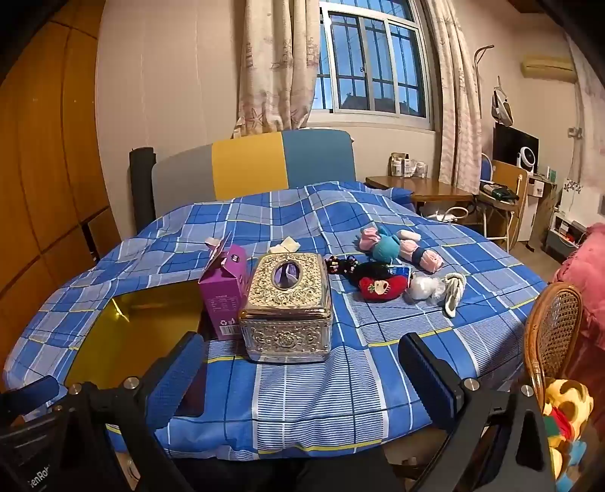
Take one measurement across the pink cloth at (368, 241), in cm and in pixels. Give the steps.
Physical size ≈ 6.5 cm
Edges: (367, 251), (372, 227)
Size in the image = √((372 - 367)² + (251 - 227)²) = 25 px
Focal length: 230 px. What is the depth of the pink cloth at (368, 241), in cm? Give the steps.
Distance from the camera = focal length × physical size / size in the image = 230 × 6.5 / 25 = 59.8 cm
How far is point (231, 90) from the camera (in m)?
1.059
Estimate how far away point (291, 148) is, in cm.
109.5
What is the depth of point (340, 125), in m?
1.315
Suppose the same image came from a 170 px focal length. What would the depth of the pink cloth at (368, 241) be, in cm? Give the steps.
Distance from the camera = focal length × physical size / size in the image = 170 × 6.5 / 25 = 44.2 cm
